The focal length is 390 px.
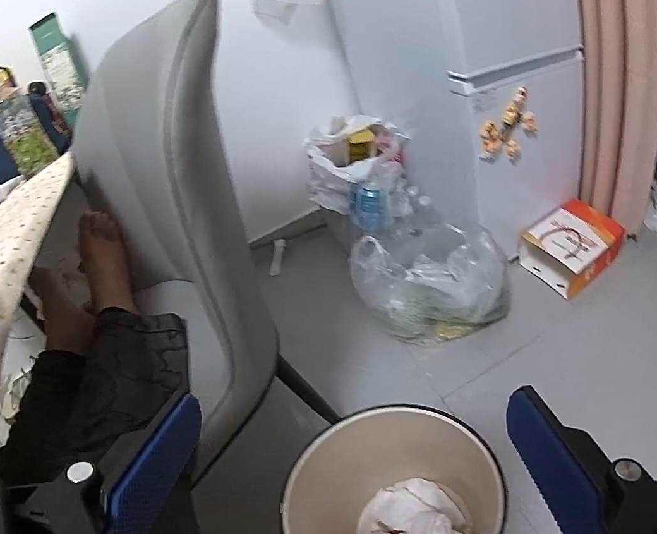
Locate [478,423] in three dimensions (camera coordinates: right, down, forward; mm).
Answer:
(324, 339, 751)

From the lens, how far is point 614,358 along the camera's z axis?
72.6cm

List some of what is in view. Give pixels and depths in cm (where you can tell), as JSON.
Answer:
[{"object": "clear plastic bag", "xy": [427, 283]}, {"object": "pink curtain", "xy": [613, 23], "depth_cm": 58.7}, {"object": "orange-and-white box", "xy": [569, 244], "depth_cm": 88.6}, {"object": "bin", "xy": [314, 485], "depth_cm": 41.9}, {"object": "white fridge", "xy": [454, 4], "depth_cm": 56.0}]

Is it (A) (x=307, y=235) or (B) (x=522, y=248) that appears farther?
(A) (x=307, y=235)

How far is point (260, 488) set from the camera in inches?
31.25

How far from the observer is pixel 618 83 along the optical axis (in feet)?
2.244

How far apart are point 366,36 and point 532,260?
754 millimetres

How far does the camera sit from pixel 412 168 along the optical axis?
1.061m

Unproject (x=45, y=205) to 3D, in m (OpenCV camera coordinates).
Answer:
(-0.392, -0.088, 0.428)

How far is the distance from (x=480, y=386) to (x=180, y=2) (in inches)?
35.64

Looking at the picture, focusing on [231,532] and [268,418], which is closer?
[231,532]

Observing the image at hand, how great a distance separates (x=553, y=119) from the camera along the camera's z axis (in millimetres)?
800

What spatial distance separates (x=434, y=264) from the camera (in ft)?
2.802

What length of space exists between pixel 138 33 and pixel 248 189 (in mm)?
752

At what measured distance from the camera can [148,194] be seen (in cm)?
60.5

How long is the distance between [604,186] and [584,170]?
0.079 m

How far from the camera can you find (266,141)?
3.822 feet

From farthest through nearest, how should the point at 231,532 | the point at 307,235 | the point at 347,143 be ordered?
the point at 307,235
the point at 347,143
the point at 231,532
